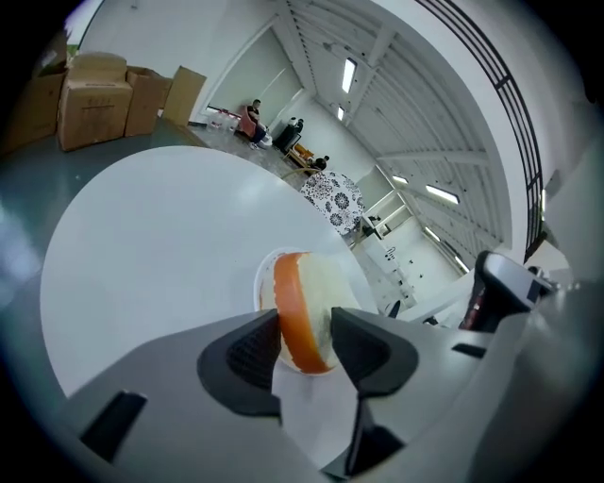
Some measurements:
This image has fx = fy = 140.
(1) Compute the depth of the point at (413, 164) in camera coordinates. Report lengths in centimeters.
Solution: 315.8 cm
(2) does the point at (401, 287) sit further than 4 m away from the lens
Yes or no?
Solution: yes
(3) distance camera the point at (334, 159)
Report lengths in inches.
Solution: 200.9 in
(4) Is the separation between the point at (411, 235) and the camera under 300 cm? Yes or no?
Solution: no
